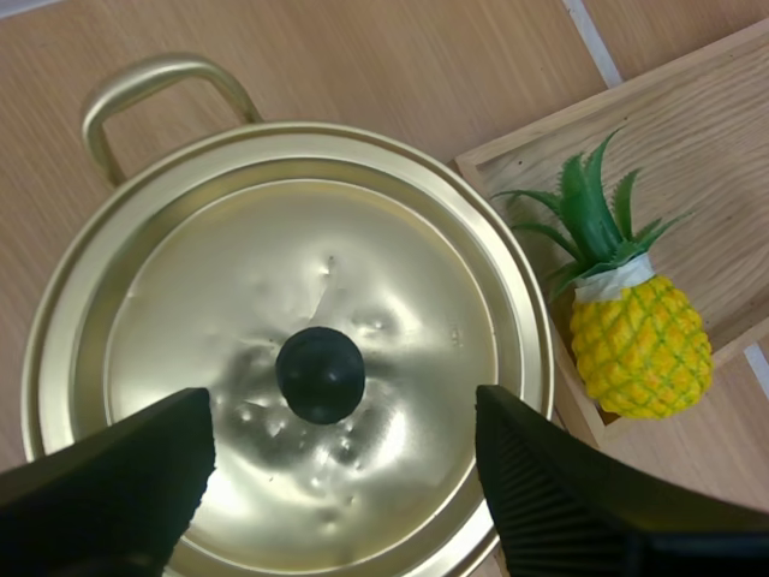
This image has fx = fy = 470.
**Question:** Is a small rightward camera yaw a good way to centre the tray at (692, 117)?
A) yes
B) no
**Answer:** A)

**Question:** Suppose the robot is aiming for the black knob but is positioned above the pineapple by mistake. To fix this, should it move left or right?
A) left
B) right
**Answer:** A)

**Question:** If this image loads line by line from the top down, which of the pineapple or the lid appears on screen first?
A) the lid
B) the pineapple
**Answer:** A)

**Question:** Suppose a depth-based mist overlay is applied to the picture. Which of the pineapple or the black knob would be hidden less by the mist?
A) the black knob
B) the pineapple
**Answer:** A)

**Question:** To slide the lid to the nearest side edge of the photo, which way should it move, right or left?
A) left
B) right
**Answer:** A)

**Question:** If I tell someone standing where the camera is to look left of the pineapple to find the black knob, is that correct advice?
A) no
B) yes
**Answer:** B)

